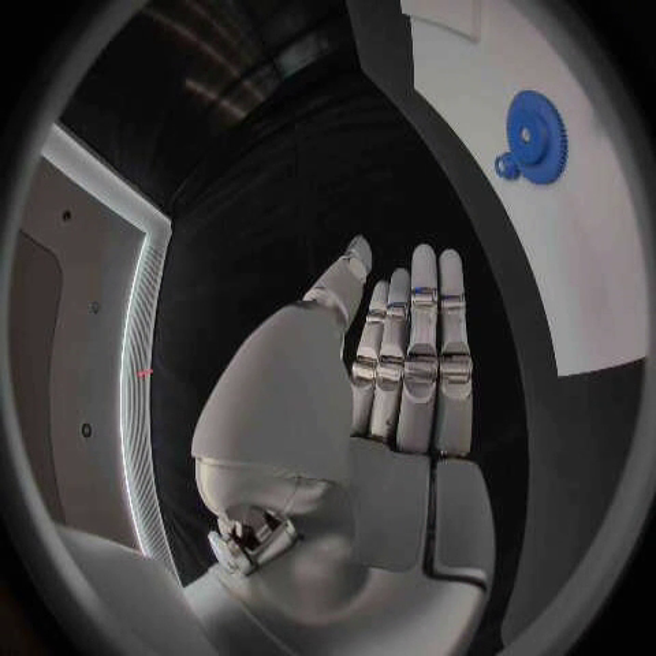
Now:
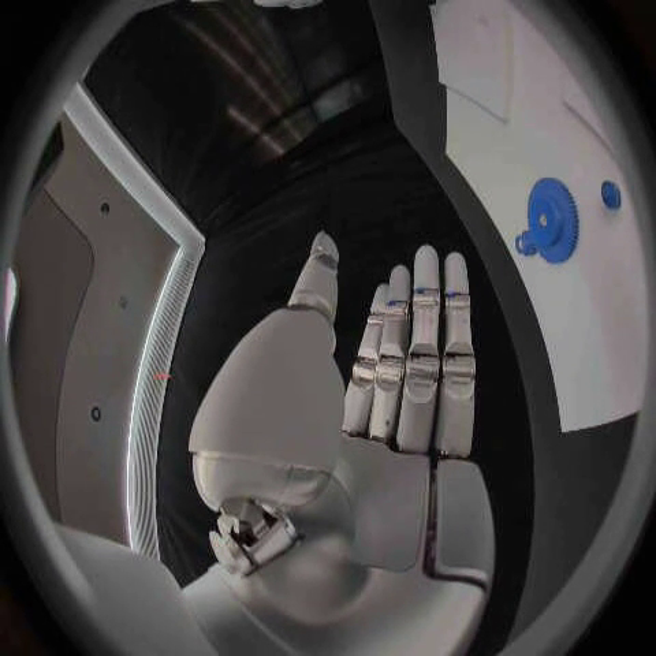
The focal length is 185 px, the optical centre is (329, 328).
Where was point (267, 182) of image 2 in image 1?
[230, 149]
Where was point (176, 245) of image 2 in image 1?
[142, 233]
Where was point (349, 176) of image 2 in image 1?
[316, 131]
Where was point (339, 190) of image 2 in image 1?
[306, 146]
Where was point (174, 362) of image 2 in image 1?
[154, 355]
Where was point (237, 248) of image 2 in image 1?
[204, 223]
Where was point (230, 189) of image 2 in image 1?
[192, 163]
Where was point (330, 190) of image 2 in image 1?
[296, 148]
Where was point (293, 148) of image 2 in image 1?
[255, 109]
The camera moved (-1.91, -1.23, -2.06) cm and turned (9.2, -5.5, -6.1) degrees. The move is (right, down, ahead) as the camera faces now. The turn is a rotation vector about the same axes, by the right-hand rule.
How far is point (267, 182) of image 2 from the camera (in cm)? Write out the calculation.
Same point in image 1: (230, 149)
Lens distortion: too large to triangulate
Depth ~ 115.9 cm
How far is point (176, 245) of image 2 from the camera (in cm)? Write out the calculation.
Same point in image 1: (142, 233)
Lens distortion: too large to triangulate
Depth ~ 121.5 cm
